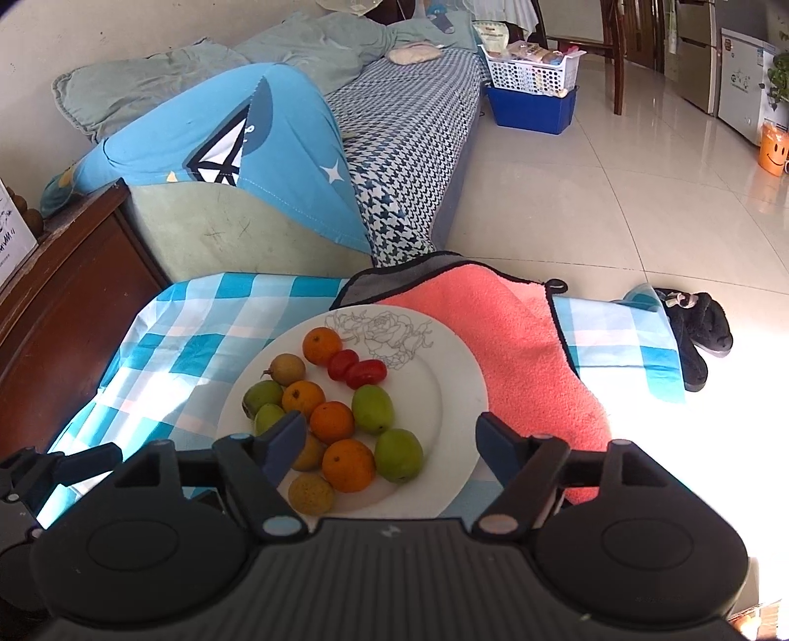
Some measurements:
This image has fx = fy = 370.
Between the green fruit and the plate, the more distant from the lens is the plate.
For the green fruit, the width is 1.1 inches.
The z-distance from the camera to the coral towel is 9.2 inches.
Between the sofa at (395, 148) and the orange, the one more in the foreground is the orange.
